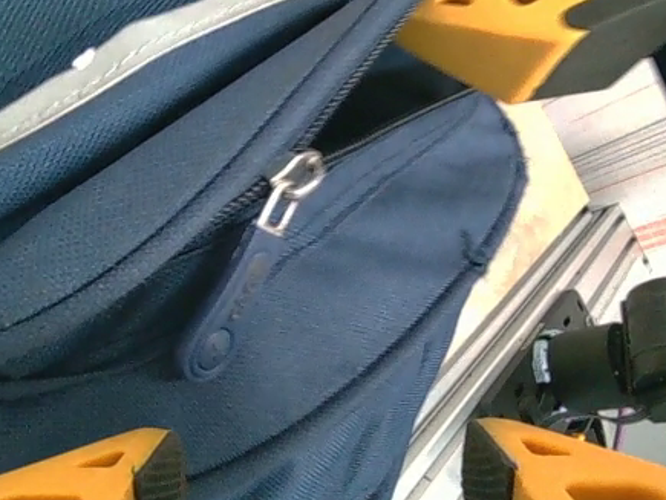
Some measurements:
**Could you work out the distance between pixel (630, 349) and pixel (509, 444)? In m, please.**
0.379m

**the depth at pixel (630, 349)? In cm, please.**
41.3cm

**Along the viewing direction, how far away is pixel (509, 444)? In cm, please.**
8.1cm

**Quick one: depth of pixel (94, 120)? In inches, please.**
4.0in

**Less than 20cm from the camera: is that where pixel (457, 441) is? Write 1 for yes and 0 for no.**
0

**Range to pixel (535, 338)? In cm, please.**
48.8cm

